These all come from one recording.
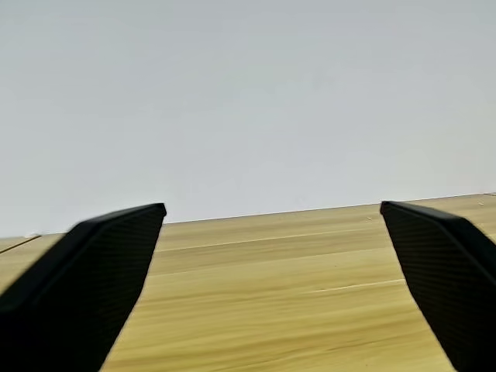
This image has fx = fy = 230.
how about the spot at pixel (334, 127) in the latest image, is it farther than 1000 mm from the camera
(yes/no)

no

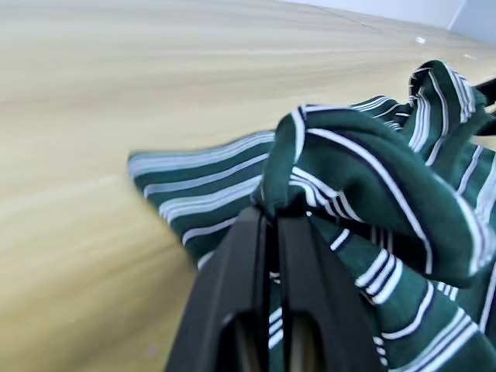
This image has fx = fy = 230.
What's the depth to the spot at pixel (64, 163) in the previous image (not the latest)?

About 624 mm.

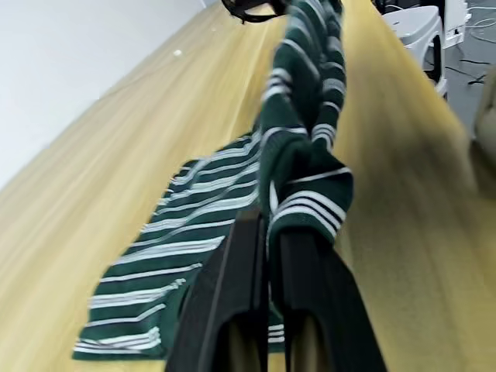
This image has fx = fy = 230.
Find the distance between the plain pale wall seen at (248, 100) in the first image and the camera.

661 mm or so.

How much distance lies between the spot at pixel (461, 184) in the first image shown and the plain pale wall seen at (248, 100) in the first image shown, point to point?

The distance is about 769 mm.

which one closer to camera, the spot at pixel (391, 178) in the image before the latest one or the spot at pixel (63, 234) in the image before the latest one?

The spot at pixel (391, 178) in the image before the latest one is nearer the lens.

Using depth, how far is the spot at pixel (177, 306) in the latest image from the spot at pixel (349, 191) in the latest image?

Best guess: 151 mm.

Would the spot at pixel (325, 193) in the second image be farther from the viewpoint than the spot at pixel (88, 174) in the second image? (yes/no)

no

